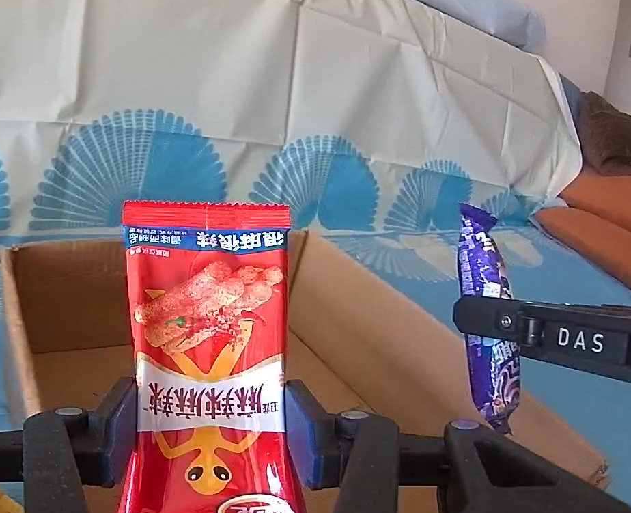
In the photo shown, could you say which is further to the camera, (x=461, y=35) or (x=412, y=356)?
(x=461, y=35)

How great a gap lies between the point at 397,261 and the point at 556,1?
3.954 feet

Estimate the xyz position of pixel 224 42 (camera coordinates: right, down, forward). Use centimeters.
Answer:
(-11.4, -29.0, 63.9)

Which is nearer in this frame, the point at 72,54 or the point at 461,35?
the point at 72,54

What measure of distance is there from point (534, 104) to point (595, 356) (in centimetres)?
121.5

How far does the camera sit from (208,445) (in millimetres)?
139

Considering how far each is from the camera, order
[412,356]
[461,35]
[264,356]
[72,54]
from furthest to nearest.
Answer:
[461,35] > [72,54] > [412,356] > [264,356]

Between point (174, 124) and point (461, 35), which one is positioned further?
point (461, 35)

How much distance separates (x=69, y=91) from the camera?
0.52 meters

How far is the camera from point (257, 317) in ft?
0.53

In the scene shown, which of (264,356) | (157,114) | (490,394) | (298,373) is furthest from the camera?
(157,114)

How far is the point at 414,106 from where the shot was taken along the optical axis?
2.931 ft

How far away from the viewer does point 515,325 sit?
20.3 cm

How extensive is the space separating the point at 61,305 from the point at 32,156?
0.25 metres

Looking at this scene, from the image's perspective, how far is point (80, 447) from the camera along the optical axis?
0.09m

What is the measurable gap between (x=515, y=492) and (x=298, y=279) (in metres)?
0.43

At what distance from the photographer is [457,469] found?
82 mm

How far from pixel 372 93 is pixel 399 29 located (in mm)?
141

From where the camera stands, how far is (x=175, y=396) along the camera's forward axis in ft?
0.48

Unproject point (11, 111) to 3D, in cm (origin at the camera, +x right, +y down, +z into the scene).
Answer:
(-33.8, -17.1, 48.8)

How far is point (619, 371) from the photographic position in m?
0.14

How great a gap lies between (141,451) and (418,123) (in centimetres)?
86.9

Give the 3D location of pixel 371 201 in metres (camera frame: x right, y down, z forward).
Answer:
(0.100, -0.096, 0.884)
